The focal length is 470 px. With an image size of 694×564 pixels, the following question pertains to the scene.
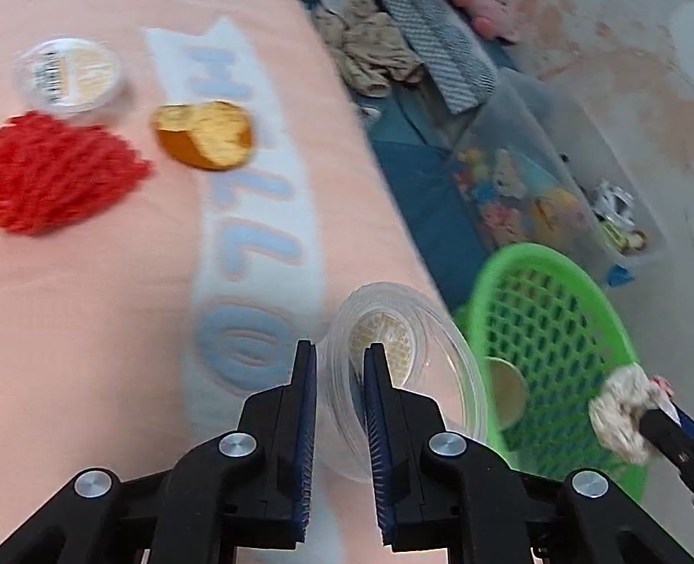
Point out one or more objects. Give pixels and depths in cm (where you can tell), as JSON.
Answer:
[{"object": "peach blanket", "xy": [31, 369], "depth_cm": 16.7}, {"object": "pale band", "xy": [253, 194]}]

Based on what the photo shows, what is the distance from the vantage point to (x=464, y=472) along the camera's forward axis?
72mm

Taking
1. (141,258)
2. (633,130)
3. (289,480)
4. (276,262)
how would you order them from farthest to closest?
(633,130) > (276,262) > (141,258) > (289,480)

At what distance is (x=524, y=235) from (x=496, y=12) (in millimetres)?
612

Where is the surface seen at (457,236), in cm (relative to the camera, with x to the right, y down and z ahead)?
(20.9, -8.3, 86.3)

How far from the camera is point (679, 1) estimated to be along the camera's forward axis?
68.0cm

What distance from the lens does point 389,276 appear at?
0.984ft

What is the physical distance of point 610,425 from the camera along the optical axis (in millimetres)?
240

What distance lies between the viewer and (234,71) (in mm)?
325

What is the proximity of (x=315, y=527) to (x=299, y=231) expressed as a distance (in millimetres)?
170

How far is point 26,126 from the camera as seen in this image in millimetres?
167

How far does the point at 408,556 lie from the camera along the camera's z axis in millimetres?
214

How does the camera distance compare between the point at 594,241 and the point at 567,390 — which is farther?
the point at 594,241

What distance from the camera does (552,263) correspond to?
416 millimetres

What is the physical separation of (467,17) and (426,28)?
125 millimetres

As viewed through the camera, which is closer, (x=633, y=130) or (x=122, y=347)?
(x=122, y=347)

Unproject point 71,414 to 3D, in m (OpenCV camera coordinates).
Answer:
(-0.116, 0.059, 0.169)

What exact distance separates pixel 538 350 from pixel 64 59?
1.681ft
